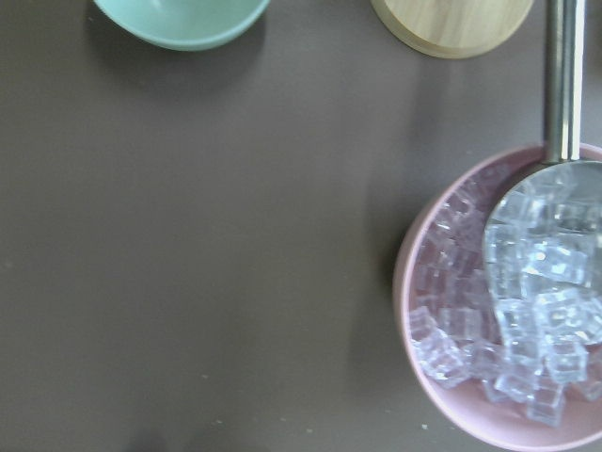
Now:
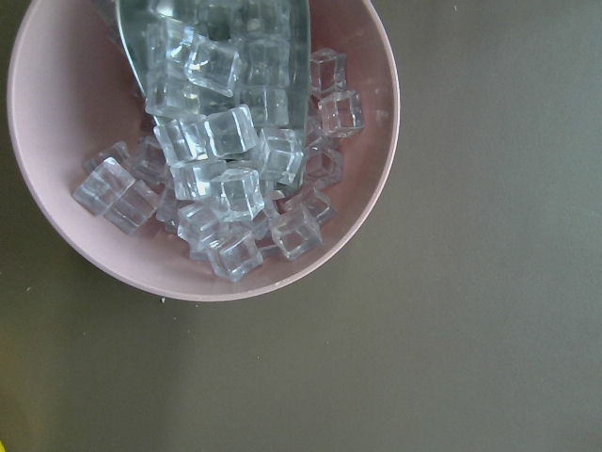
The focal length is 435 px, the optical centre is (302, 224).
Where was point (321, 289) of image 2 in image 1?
hidden
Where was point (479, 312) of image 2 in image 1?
out of view
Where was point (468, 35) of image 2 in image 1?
out of view
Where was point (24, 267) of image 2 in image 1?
[309, 412]
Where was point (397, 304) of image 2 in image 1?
out of view
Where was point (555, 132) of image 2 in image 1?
out of view
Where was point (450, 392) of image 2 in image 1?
out of view
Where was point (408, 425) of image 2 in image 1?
out of view
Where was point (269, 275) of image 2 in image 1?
[588, 419]
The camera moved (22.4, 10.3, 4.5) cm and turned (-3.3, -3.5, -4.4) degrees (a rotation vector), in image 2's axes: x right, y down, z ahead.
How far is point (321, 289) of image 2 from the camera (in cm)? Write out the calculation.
Same point in image 1: hidden, so can't triangulate
Depth ≈ 33.8 cm
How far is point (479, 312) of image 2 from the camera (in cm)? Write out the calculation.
Same point in image 1: out of view, so can't triangulate
Depth ≈ 34.6 cm
